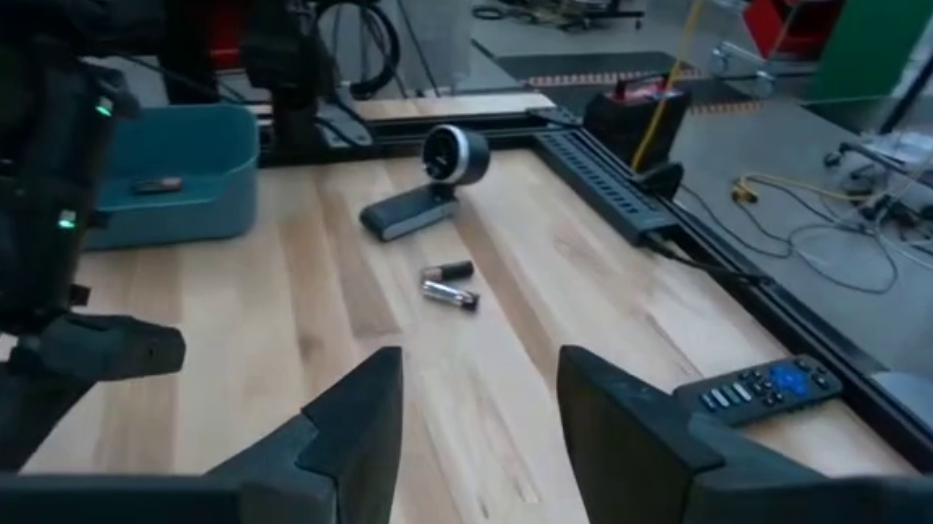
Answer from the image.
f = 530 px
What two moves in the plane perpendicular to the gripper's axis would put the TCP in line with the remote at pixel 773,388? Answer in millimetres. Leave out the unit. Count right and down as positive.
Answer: (248, 156)
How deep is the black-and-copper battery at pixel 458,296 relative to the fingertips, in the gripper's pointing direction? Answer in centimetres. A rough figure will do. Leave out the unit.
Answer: 33
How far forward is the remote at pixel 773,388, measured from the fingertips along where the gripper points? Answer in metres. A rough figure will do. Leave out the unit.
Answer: 0.24
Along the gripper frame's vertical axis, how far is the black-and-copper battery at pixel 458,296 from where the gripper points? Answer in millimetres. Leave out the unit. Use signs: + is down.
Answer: 117
